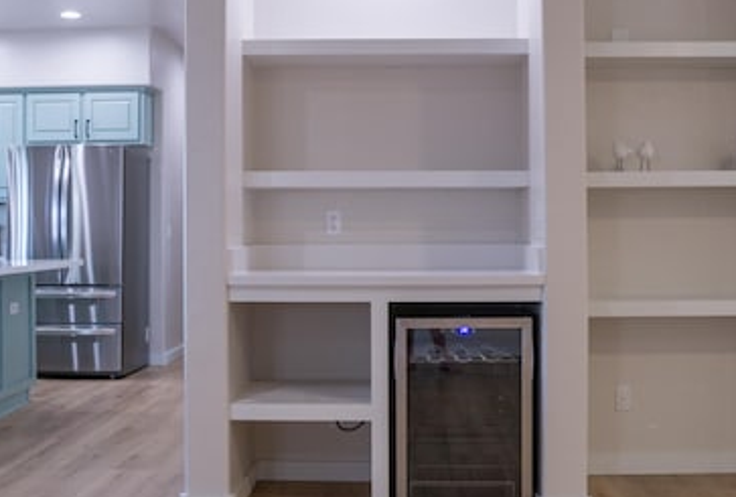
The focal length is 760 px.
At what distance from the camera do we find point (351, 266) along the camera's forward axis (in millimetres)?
3464

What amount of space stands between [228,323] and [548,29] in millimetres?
1674

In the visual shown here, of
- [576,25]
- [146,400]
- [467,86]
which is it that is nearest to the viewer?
[576,25]

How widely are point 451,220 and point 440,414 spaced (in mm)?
909

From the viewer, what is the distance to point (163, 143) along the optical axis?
6384 millimetres

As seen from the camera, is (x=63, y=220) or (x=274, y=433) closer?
(x=274, y=433)

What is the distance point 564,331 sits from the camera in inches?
114

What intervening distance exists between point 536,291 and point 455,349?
38 cm

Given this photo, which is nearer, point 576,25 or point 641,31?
point 576,25

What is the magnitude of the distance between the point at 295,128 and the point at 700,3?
1.97m

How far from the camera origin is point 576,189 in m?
2.89

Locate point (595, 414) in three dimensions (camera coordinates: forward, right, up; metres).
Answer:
(3.50, 1.03, -0.75)

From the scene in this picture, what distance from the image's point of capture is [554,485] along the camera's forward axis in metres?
2.93

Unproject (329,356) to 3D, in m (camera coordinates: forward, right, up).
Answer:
(3.50, -0.17, -0.48)

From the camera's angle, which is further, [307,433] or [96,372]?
[96,372]

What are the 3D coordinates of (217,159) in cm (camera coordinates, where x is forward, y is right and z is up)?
(293, -57, 34)

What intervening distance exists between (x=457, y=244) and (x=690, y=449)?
142 centimetres

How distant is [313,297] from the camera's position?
2.99 m

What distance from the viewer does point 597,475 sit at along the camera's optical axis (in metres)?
3.49

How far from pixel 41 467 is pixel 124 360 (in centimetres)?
222

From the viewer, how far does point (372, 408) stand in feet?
9.76

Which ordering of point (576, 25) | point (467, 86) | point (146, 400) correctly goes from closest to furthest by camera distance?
1. point (576, 25)
2. point (467, 86)
3. point (146, 400)

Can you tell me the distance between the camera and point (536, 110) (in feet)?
9.85
